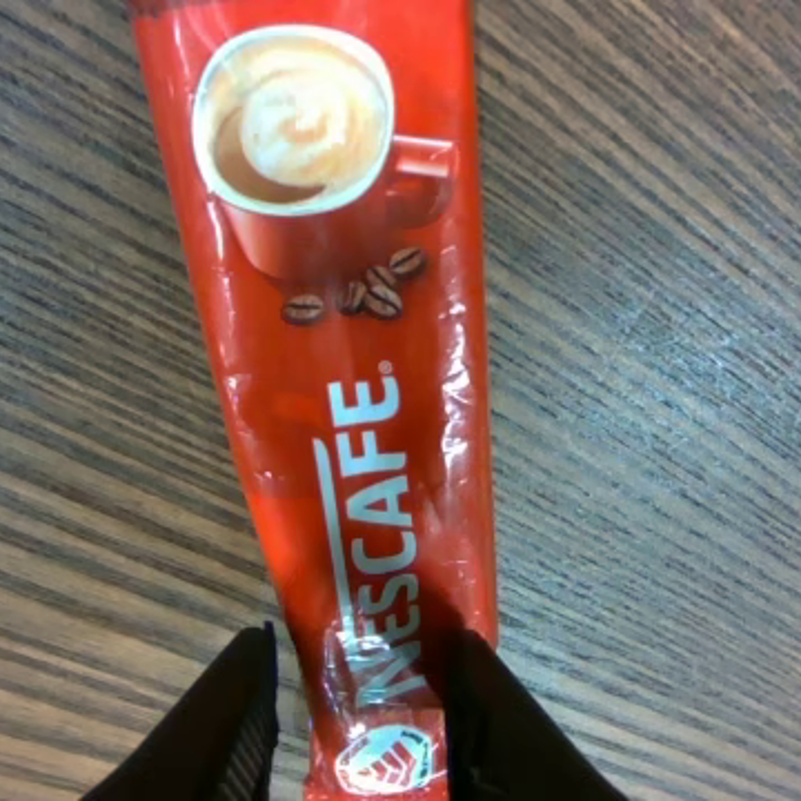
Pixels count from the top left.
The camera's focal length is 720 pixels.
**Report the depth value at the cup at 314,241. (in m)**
0.067 metres.

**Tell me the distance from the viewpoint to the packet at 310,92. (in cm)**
6.2 centimetres.

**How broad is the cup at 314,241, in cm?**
1.8 centimetres.

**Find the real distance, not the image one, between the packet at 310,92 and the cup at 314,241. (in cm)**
1.3 centimetres.

